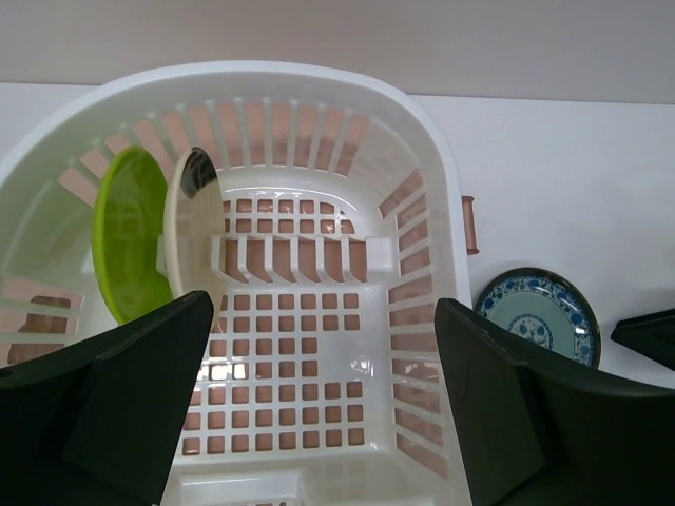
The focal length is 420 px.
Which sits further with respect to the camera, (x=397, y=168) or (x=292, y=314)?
(x=292, y=314)

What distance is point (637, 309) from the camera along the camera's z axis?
481mm

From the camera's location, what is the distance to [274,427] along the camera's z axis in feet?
1.267

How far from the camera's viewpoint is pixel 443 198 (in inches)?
11.84

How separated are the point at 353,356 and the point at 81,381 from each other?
13.74 inches

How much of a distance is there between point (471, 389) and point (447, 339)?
0.082 ft

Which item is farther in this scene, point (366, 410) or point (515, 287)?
point (515, 287)

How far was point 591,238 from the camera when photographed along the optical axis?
0.494 metres

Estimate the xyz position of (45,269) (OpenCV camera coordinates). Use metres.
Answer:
(-0.221, 0.010, 0.310)

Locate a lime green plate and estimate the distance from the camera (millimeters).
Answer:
(132, 232), 316 millimeters

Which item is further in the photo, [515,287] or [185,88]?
[515,287]

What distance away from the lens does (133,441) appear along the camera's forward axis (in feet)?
0.316

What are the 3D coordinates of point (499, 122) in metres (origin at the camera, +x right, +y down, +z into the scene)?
(0.201, -0.167, 0.513)

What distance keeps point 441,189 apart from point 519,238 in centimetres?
22.4

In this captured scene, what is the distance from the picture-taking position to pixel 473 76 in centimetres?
47.4

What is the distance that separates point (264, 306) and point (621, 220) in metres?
0.444

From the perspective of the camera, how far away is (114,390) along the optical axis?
3.48 inches

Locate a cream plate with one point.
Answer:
(196, 227)

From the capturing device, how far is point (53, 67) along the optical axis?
0.421m
